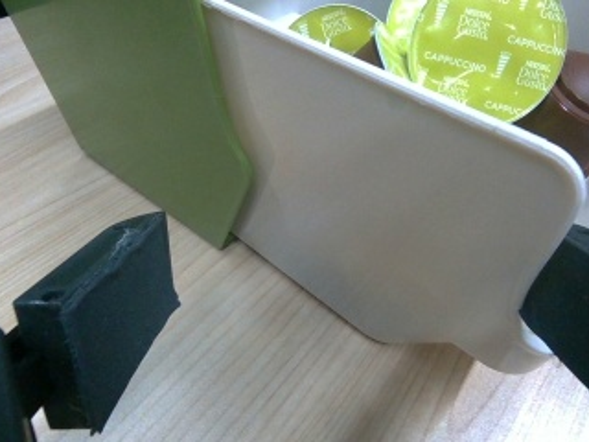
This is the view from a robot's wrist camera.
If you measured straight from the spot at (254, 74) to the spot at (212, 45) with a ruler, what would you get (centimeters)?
2.1 centimeters

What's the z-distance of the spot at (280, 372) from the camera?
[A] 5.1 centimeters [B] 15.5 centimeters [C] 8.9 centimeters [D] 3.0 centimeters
B

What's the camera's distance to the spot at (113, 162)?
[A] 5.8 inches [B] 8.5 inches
B

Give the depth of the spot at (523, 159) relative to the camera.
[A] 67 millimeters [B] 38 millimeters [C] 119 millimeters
A

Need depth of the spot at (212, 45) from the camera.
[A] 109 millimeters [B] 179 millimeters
A

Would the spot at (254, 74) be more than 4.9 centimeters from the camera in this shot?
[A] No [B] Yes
B

